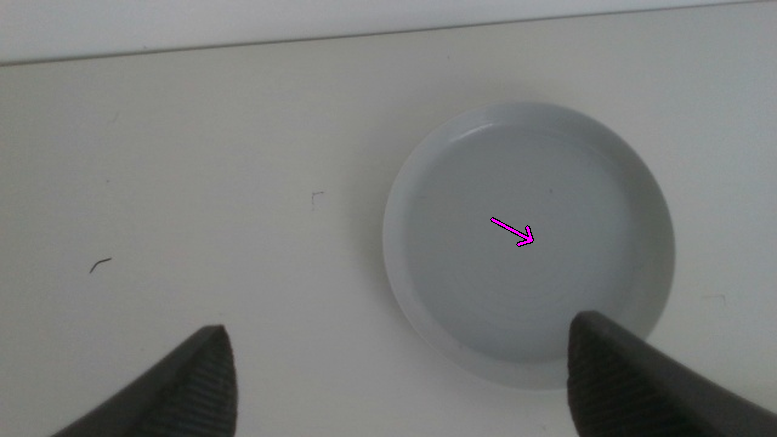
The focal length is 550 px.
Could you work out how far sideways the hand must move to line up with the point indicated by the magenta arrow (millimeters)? Right: 94 mm
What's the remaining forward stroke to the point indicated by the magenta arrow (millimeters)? Around 245 mm
